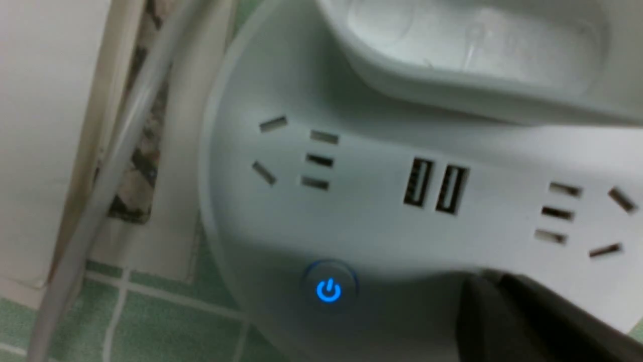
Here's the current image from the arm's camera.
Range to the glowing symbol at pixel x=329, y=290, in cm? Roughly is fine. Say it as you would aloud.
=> Thirteen centimetres.
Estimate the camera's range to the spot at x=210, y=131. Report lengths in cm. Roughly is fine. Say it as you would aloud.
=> Thirteen centimetres.
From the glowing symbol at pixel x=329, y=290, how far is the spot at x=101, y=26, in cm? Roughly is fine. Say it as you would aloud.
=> Nine centimetres.
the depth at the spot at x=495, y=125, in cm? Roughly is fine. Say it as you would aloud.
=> Twelve centimetres.
